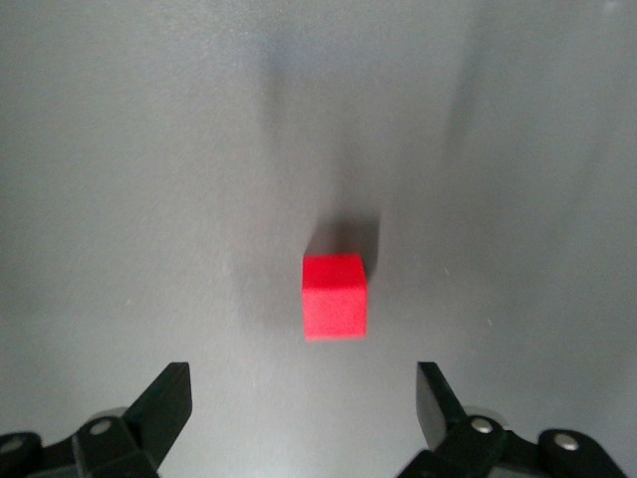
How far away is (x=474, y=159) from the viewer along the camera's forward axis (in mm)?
209

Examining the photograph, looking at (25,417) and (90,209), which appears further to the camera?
(25,417)

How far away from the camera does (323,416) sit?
303mm

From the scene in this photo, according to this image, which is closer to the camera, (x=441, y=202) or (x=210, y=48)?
(x=210, y=48)

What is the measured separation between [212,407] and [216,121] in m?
0.215

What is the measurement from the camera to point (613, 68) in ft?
0.618

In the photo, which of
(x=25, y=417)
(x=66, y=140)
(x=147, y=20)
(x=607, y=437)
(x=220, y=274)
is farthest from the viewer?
(x=607, y=437)

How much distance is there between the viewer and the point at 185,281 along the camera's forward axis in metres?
0.240

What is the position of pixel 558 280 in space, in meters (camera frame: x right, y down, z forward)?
(0.154, 0.026, 0.248)

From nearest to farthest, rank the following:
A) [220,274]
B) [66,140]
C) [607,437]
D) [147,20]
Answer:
[147,20] → [66,140] → [220,274] → [607,437]

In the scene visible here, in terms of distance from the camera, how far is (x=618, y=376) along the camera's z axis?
0.292 m

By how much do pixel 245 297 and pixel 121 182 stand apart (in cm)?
9.8

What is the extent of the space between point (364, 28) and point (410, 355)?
210 mm

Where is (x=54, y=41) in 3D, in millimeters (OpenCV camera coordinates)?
(-123, -92, 176)

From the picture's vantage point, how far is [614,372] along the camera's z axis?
29.0 centimetres

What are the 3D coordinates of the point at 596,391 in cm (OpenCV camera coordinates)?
(21.7, 11.9, 30.0)

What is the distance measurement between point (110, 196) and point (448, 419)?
0.199 metres

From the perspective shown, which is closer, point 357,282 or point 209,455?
point 357,282

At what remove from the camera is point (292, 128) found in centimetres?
19.9

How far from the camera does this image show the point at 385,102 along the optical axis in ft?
0.636

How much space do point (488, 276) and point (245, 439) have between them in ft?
0.755

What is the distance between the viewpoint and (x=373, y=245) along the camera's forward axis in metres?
0.233

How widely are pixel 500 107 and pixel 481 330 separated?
0.490 ft
